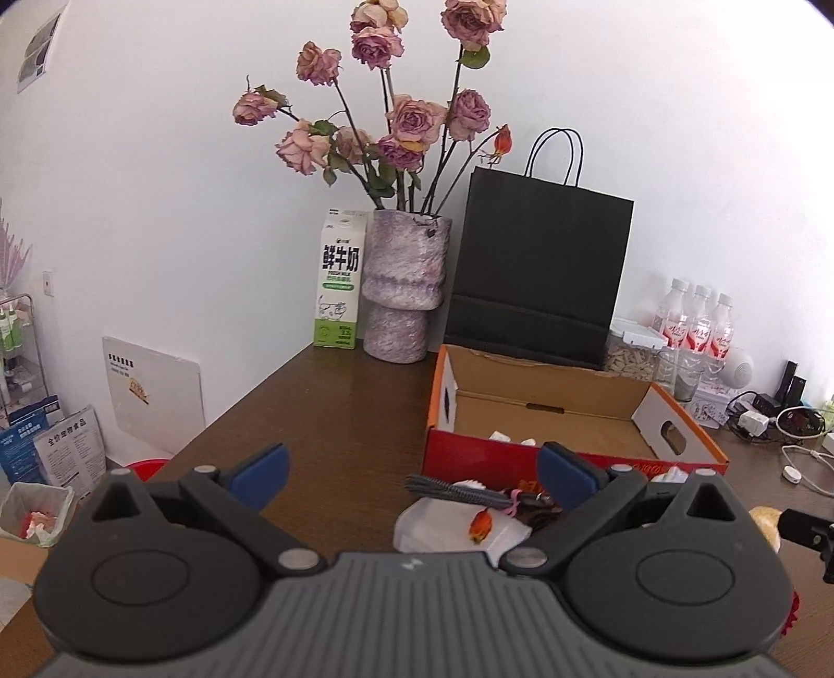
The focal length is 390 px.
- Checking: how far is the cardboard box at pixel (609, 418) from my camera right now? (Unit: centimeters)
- Around 52.4 cm.
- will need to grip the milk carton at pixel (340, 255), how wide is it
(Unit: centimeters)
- Around 6.9 cm.
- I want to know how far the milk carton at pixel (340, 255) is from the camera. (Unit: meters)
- Around 0.602 m.
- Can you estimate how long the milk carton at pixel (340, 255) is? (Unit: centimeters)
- Around 22.9 cm.
